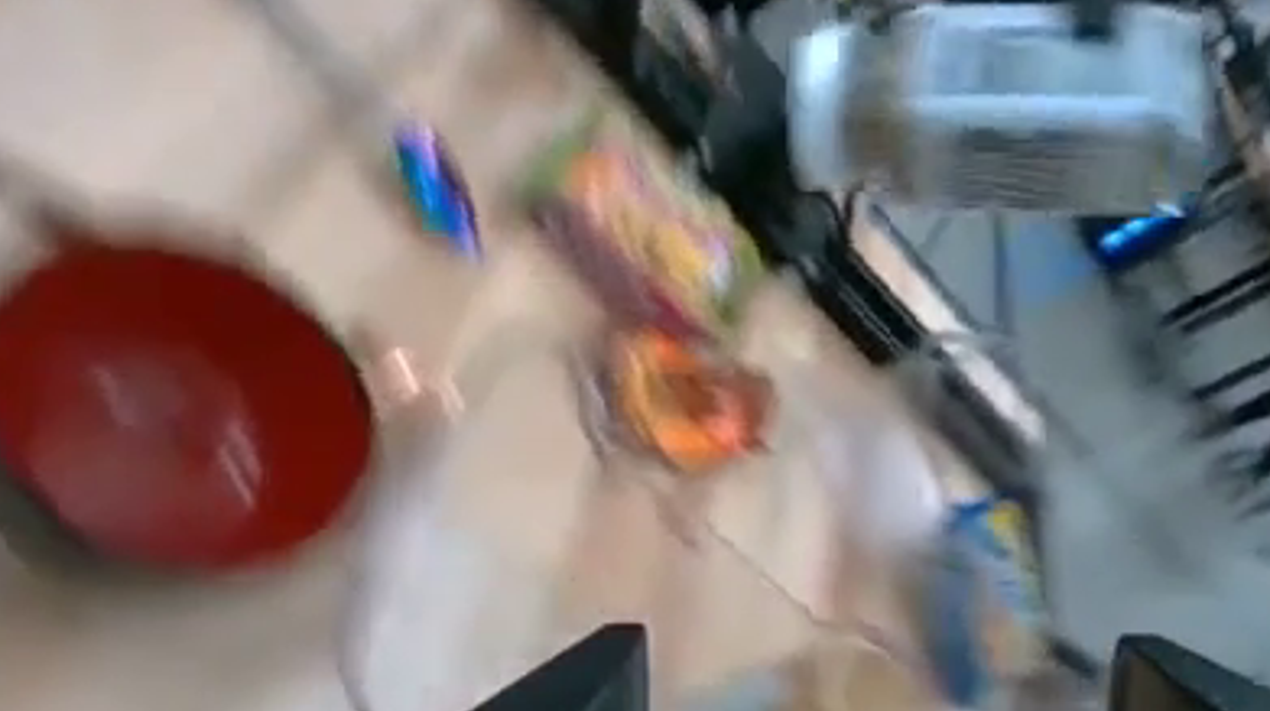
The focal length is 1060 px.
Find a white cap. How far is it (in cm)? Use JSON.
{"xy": [820, 73], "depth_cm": 29.8}
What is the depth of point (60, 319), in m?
0.298
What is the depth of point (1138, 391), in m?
4.844
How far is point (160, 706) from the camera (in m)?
0.327
